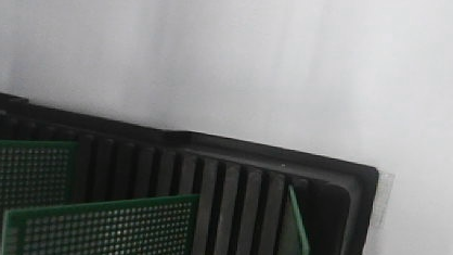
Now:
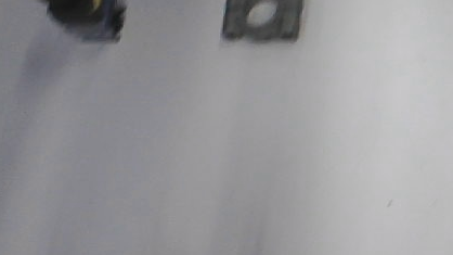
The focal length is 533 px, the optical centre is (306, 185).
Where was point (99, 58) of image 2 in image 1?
out of view
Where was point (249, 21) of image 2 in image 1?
out of view
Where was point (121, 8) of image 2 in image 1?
out of view
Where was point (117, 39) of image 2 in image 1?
out of view
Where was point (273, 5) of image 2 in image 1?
out of view
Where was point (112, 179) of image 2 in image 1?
out of view
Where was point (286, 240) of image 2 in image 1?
out of view
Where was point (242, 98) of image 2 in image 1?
out of view
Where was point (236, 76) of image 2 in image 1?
out of view
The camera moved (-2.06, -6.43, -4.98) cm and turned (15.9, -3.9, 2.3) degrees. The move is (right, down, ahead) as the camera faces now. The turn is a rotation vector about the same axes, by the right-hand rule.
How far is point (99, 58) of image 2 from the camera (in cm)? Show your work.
Match in image 1: out of view, so can't triangulate
Estimated depth ≈ 39.0 cm
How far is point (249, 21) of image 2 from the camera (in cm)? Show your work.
Match in image 1: out of view, so can't triangulate
Estimated depth ≈ 36.6 cm
